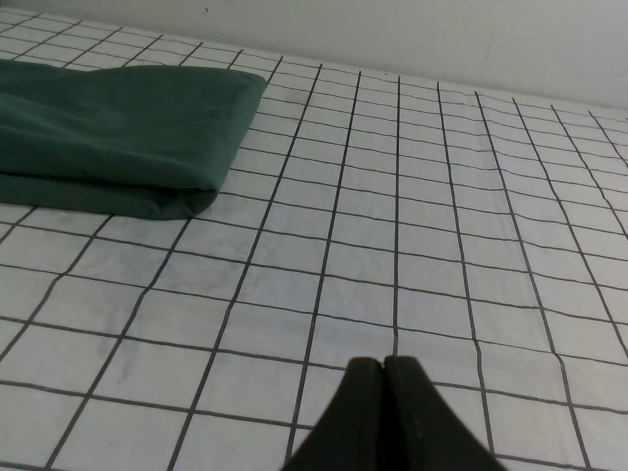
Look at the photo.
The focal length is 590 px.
(1) Depth to pixel (70, 300), please.
Solution: 331 millimetres.
(2) Tell me the distance from the viewpoint to pixel (298, 61).
Solution: 707 millimetres.
(3) pixel (599, 292) or pixel (324, 343) nearer to camera
Solution: Pixel (324, 343).
(4) Depth-wise, which is further back, pixel (222, 424) or pixel (63, 269)?
Solution: Pixel (63, 269).
(5) Where along the depth axis is pixel (515, 331), counting from the camera?
Solution: 352 millimetres.
(6) Judging from the image, how far is pixel (324, 343) from pixel (515, 331)?
Solution: 119 millimetres.
(7) I'm wondering how far pixel (70, 300) is from pixel (222, 424).
Solution: 116 millimetres.
